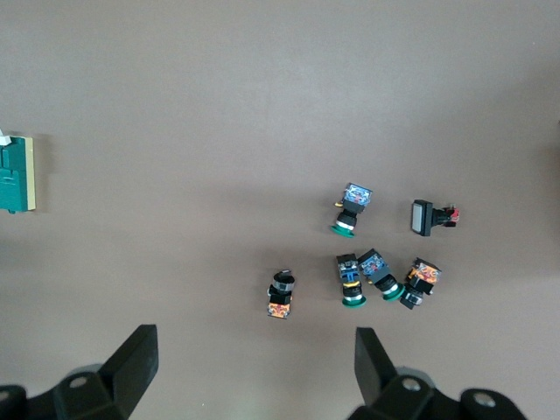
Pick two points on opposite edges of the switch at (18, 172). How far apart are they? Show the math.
Real span: about 12.2 cm
Edge pixels: (18, 136), (18, 212)
Apparent span = 212 - 136 = 76 px
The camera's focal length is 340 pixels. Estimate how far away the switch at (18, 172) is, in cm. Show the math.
Depth = focal length * real span / apparent span = 340 * 12.2 / 76 = 54.6 cm
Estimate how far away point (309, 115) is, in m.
0.504
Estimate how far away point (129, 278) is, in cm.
58.5
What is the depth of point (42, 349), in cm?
63.1
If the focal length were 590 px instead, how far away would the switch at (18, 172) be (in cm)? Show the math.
Depth = focal length * real span / apparent span = 590 * 12.2 / 76 = 94.7 cm
